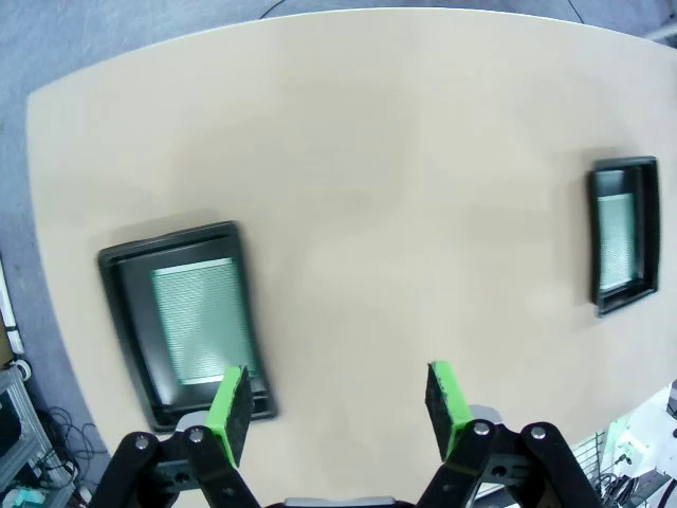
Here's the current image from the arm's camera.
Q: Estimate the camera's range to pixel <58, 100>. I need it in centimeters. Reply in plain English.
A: It's about 28.8 centimeters away.
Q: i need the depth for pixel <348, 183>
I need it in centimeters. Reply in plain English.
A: Its depth is about 34.6 centimeters.
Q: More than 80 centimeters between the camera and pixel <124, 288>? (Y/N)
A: N
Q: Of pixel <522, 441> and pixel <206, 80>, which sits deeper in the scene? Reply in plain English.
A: Pixel <206, 80> is the farther one.
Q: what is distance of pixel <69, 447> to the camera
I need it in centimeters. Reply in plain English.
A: Looks like 122.0 centimeters.
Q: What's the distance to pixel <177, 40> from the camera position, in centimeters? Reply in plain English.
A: 29.9 centimeters.
